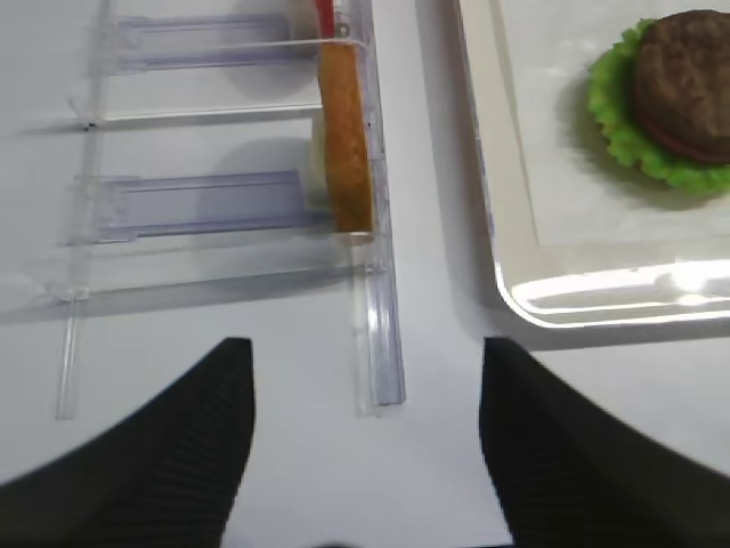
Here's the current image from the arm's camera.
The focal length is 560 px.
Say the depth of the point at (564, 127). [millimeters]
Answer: 348 millimeters.
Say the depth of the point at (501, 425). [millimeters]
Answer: 105 millimeters.
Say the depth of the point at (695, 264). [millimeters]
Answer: 321 millimeters.
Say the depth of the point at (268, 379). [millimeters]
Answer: 302 millimeters.
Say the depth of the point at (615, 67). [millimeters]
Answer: 338 millimeters.
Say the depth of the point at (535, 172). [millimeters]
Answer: 339 millimeters.
